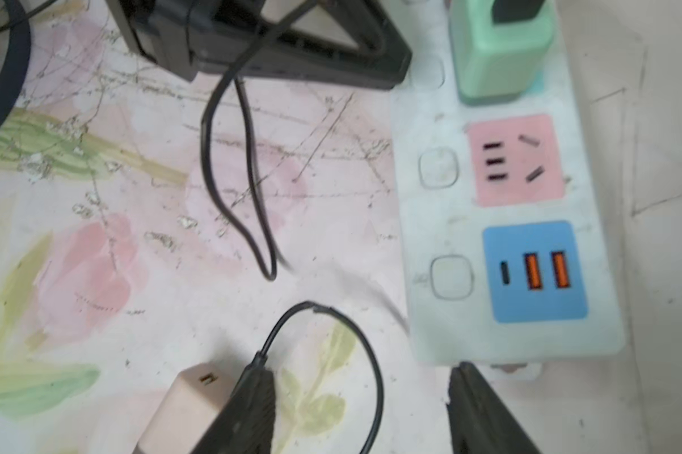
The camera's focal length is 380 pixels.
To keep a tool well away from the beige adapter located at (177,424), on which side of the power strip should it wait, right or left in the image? Right.
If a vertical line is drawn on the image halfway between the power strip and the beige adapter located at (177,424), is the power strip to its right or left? Right.
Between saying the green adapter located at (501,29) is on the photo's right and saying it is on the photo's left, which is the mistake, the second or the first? The second.
